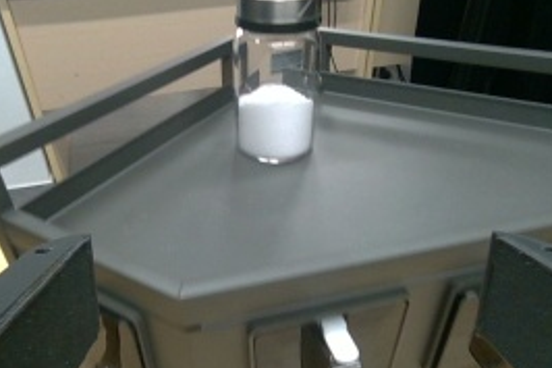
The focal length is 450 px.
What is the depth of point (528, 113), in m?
0.336
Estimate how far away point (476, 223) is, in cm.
24.8
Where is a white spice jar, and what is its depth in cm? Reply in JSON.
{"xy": [277, 84], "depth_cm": 29.6}
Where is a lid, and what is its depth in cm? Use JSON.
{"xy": [279, 3], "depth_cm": 26.6}
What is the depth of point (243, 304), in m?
0.184
